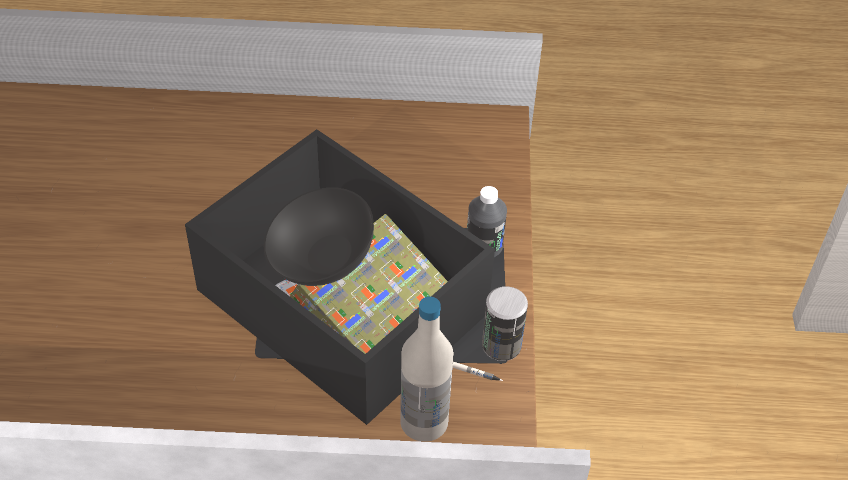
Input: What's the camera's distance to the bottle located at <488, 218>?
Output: 206 centimeters
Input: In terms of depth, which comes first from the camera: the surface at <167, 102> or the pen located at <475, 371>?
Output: The pen located at <475, 371>
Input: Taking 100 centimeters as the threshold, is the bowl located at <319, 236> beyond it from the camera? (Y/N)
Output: Y
